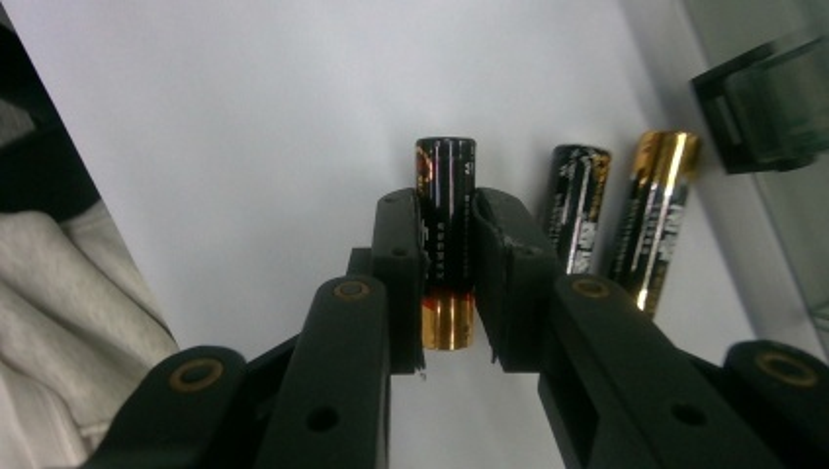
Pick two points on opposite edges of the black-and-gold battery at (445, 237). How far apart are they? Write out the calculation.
Actual size ≈ 4.7 cm
Edges: (445, 137), (445, 348)
Size in pixels = 348 - 137 = 211 px
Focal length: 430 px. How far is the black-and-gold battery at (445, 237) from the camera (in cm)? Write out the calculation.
Depth = focal length × actual size / size in pixels = 430 × 4.7 / 211 = 9.6 cm
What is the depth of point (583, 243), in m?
0.104
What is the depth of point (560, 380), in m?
0.072
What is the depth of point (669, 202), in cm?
10.2
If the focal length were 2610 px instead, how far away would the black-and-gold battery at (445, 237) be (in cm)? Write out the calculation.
Depth = focal length × actual size / size in pixels = 2610 × 4.7 / 211 = 58.1 cm
